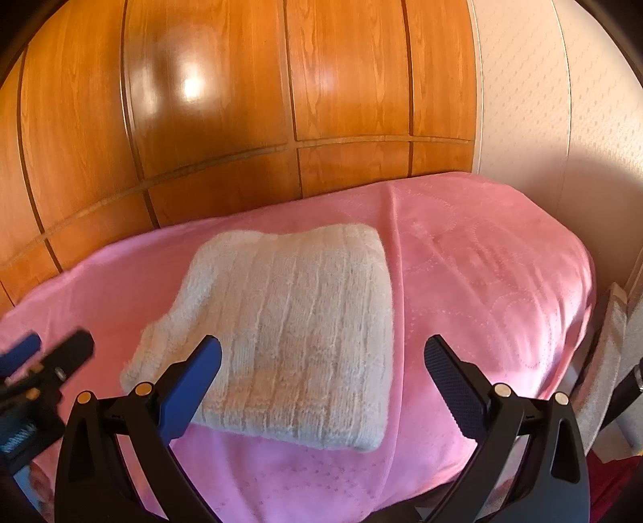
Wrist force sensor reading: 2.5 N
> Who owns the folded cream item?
The photo can't tell me who owns it.
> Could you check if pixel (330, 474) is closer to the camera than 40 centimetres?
yes
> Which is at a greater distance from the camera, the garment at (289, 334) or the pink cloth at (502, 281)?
the pink cloth
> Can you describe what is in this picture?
A folded cream knit item lies on a pink cloth-covered surface beside a wood-look panelled wall, with black gripper jaws in the foreground.
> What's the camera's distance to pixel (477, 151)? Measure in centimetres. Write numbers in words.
eighty-five centimetres
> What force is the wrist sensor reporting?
2.5 N
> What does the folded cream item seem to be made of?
It seems to be made of soft knitted yarn.
